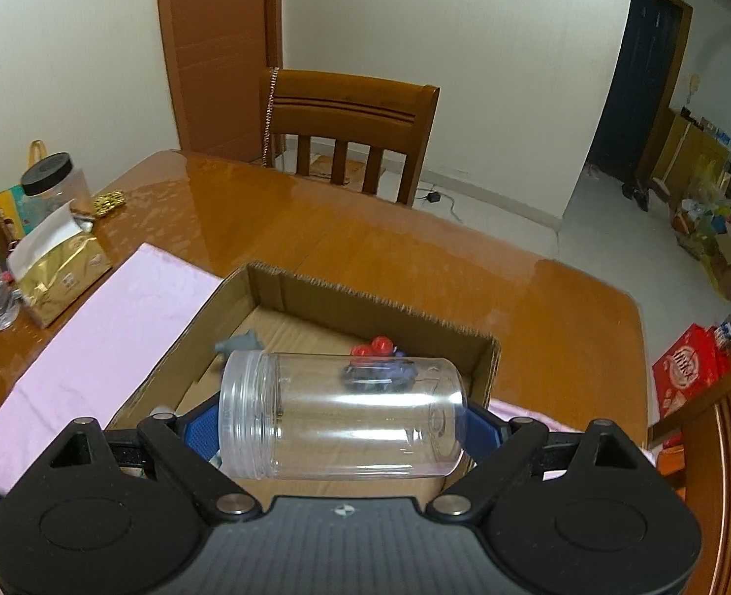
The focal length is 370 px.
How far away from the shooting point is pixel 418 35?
1.464 m

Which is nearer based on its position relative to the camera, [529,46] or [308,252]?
[308,252]

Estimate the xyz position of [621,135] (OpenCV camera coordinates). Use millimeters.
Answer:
(2363, -1498, 2513)

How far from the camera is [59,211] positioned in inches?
13.63

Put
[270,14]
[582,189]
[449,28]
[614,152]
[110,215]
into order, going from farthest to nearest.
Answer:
[614,152], [582,189], [270,14], [449,28], [110,215]

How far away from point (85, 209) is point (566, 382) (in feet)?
2.313

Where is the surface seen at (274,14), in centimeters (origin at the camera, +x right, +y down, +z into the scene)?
(-47.1, -156.5, 152.7)

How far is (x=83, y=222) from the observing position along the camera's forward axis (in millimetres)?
420

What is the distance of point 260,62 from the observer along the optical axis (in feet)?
5.566

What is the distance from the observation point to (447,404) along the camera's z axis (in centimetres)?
11.6

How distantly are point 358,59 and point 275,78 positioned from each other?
4.256 ft

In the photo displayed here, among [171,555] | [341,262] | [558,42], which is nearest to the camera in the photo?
[171,555]

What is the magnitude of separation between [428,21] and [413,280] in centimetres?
164.8

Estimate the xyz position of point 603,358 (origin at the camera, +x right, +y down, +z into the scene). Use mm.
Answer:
(298, 72, 383)

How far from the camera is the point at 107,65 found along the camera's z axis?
85.7cm

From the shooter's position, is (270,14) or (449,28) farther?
(270,14)

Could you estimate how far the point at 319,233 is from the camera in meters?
0.486

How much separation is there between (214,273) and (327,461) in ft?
1.211

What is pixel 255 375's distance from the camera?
11.1 centimetres

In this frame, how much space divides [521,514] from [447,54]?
193.7 centimetres

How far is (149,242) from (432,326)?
1.334ft

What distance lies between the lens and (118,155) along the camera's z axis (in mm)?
1101
